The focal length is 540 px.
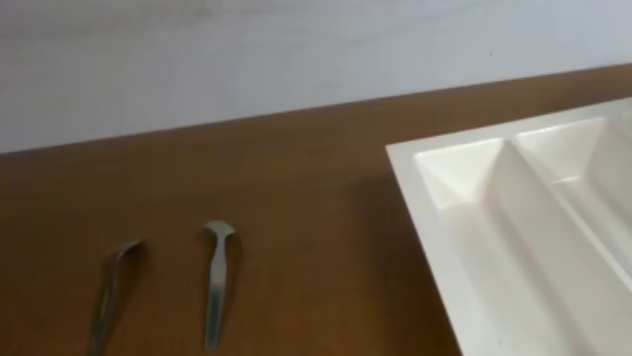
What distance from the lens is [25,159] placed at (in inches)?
25.50

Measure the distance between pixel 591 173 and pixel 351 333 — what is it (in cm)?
22.8

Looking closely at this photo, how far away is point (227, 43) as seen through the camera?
1.956 feet

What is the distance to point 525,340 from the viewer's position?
0.286 meters

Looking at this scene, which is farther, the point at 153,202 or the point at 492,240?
the point at 153,202

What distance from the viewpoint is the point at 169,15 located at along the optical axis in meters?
0.587

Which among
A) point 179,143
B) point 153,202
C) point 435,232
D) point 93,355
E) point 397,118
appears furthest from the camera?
point 179,143

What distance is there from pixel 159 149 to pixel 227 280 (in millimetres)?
256

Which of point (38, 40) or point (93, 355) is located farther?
point (38, 40)

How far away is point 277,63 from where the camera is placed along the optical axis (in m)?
0.602

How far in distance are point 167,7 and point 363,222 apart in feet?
1.055

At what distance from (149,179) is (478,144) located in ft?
1.056

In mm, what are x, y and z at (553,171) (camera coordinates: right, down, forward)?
(185, -6, 397)

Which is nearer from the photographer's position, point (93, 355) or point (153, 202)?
point (93, 355)

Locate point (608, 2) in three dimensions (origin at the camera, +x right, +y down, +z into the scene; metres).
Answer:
(0.310, -0.189, 0.541)

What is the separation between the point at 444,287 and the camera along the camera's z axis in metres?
0.276

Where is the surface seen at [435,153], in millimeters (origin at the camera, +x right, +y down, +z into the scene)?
(88, -18, 388)

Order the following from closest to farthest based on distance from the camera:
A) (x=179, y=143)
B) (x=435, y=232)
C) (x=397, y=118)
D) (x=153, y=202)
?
(x=435, y=232) < (x=153, y=202) < (x=397, y=118) < (x=179, y=143)

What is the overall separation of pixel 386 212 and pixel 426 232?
103 mm

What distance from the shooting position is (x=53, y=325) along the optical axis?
39.2 centimetres

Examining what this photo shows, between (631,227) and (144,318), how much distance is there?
339 mm

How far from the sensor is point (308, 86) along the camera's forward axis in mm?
613

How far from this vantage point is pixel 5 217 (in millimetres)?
538
